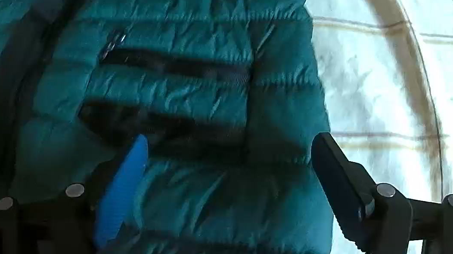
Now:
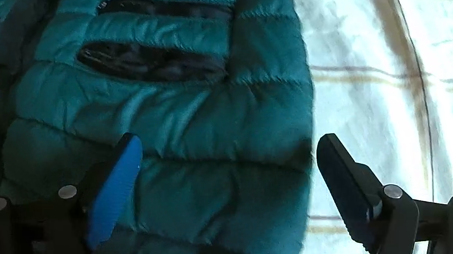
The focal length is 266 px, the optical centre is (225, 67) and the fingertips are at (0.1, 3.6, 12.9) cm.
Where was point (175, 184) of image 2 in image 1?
out of view
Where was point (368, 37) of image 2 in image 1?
[389, 97]
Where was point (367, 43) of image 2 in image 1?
[388, 104]
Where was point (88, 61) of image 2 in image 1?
[91, 121]
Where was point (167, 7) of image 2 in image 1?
[177, 65]
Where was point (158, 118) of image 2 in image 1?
[173, 199]
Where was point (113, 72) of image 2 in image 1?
[120, 139]
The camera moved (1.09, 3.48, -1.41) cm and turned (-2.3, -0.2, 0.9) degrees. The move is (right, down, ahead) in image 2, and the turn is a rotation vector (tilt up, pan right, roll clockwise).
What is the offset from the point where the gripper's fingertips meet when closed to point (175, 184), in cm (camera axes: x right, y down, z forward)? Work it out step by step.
Same point in image 1: out of view, so can't triangulate
Depth by eye ~ 11.5 cm
Right of the camera ~ -2.4 cm
Down from the camera ~ 5.5 cm
Offset = (right, down, depth) - fingertips = (-2.4, 5.5, 11.5) - (0.1, 3.6, 12.9) = (-2.5, 1.9, -1.4) cm
Between the fingers? maybe
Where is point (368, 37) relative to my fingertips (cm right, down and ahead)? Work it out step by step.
Same point in image 1: (389, 97)
Lens distortion: too large to triangulate
Depth by eye ~ 17.5 cm
Right of the camera ~ 10.5 cm
Down from the camera ~ -2.2 cm
Offset = (right, down, depth) - fingertips = (10.5, -2.2, 17.5) - (0.1, 3.6, 12.9) = (10.4, -5.8, 4.6) cm
Between the fingers? no
